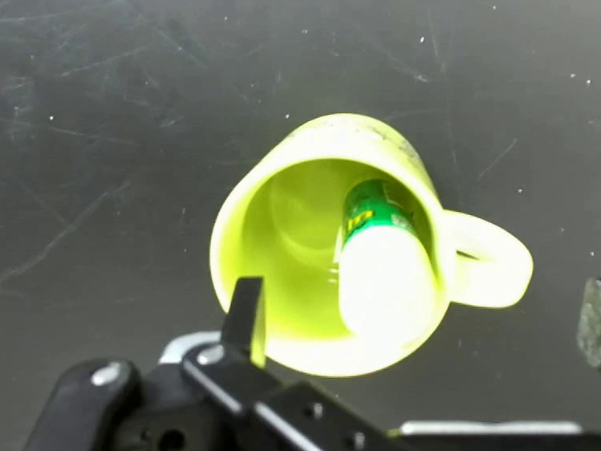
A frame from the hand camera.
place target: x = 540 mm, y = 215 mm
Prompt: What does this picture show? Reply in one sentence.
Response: A mug lies on its side on a dark, scratched surface with a green and white cylindrical object inside it, and part of a black gripper is visible at the bottom.

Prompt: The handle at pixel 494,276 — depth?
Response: Around 22.0 cm

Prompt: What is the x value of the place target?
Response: The x value of the place target is 540 mm.

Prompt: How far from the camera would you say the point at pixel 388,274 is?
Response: Around 18.7 cm

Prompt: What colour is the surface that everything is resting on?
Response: The surface is dark grey, almost black.

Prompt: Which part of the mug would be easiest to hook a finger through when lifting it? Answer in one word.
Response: Handle

